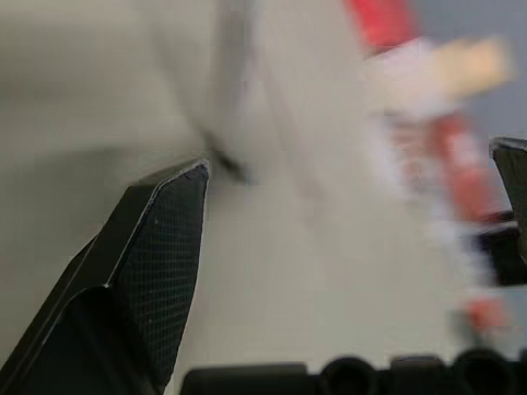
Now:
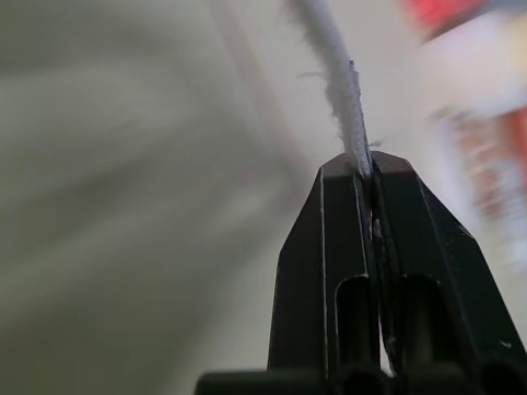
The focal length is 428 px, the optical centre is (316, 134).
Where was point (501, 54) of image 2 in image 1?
[427, 73]
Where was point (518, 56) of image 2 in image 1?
[441, 76]
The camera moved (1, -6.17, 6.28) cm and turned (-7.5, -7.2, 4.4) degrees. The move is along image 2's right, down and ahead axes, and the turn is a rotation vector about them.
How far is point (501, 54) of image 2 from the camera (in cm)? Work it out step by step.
Same point in image 1: (427, 73)
Lens distortion: small
Corrected for the turn = (427, 73) rotated by (7.5, 7.2, -4.4) degrees = (483, -1)
Disparity in y = -1 − 54 = -55 px
Pixels from centre = -1 − 134 = -135 px
Depth = (focal length × move down − pixels from centre × move ahead) / disparity = (428 × (-6.17) − (-135) × 6.28) / (-55) = (-2640.76 − (-847.8)) / (-55) = -1792.96 / (-55) = 32.6 cm
